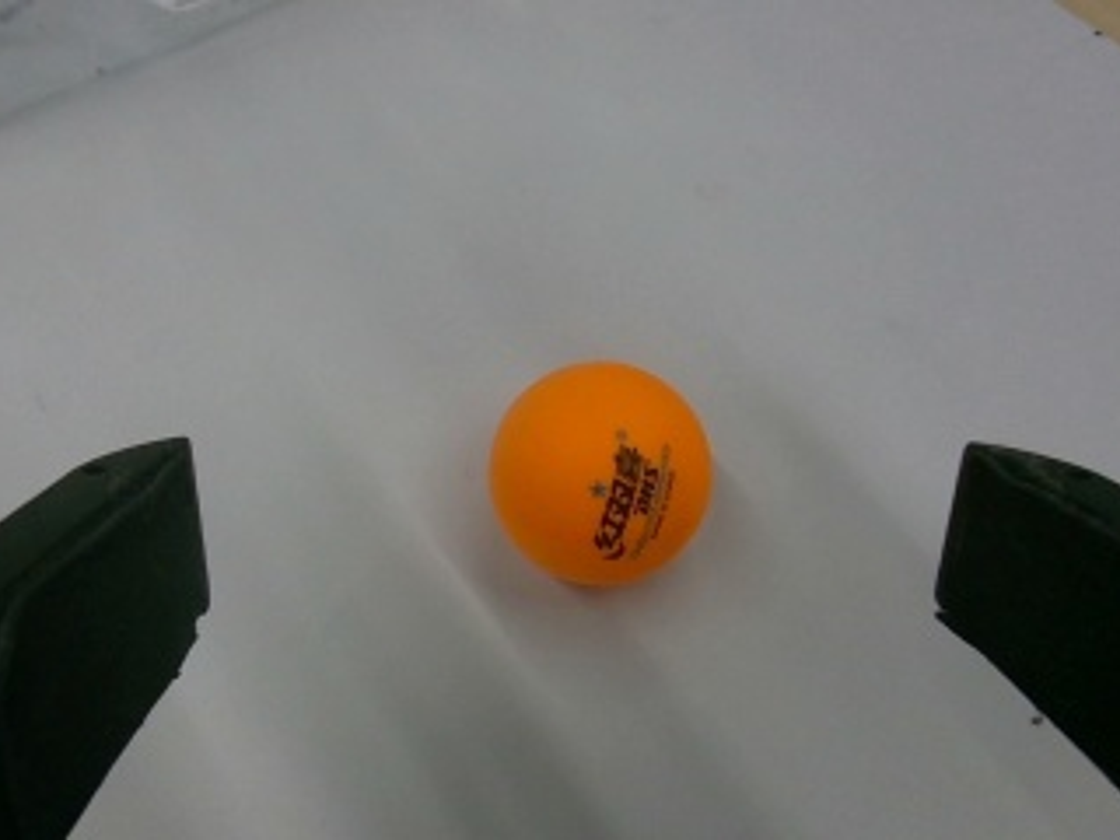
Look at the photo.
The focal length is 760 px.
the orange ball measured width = 1.5 in.
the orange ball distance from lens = 4.7 in.
